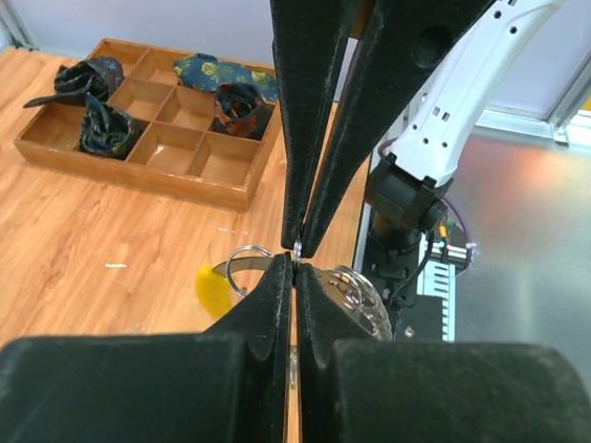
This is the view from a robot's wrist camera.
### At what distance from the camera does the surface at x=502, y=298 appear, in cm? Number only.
51.3

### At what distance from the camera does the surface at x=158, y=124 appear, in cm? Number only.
60.1

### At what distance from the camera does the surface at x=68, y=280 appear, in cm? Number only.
50.9

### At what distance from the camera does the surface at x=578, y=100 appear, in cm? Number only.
64.7

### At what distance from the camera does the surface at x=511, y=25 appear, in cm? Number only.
34.2

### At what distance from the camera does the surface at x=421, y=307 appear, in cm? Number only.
50.0

